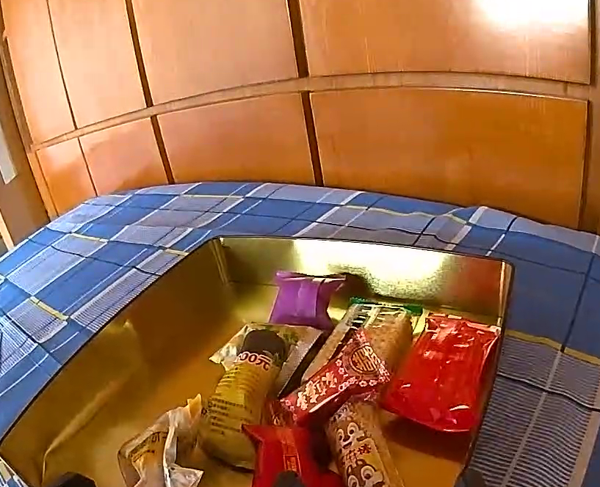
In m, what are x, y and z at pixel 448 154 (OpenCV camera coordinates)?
(0.177, -0.117, 0.536)

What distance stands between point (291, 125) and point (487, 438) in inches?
21.49

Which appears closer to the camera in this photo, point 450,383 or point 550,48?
point 450,383

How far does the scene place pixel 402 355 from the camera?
0.932ft

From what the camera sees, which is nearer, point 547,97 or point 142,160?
point 547,97

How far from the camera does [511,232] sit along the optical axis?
17.17 inches

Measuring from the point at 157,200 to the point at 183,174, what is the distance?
104mm

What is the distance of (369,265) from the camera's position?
360mm

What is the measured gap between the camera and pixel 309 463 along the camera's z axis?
8.07 inches

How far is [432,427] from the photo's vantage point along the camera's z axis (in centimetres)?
22.1

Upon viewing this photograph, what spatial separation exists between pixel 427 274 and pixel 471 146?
25.2 cm

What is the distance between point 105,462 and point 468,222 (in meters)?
0.414

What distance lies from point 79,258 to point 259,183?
0.307m

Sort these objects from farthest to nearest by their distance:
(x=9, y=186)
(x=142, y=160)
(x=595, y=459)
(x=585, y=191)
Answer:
(x=9, y=186) → (x=142, y=160) → (x=585, y=191) → (x=595, y=459)

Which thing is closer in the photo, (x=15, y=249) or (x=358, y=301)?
(x=358, y=301)

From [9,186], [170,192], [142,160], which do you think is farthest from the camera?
[9,186]

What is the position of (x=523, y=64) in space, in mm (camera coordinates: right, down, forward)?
(229, -213, 430)

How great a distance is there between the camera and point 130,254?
0.604 m

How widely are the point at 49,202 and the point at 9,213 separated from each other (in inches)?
31.64

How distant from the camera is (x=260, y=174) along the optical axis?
2.485 feet

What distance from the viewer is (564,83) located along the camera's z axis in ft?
1.354

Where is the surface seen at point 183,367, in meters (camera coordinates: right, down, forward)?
(-0.095, 0.094, 0.344)

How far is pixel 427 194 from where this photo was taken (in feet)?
1.895
